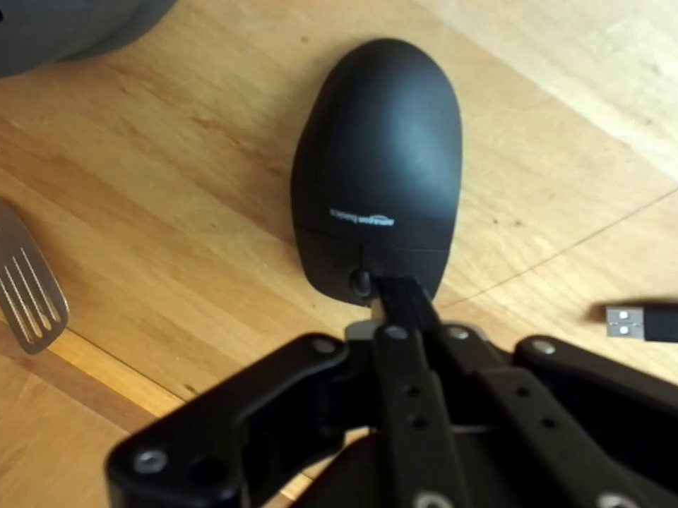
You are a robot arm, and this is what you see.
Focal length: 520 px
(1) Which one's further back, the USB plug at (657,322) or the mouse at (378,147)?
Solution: USB plug
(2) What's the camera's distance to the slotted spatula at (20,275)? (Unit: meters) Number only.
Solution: 0.277
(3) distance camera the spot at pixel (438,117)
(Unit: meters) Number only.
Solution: 0.165
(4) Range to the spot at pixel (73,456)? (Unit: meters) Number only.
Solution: 0.315
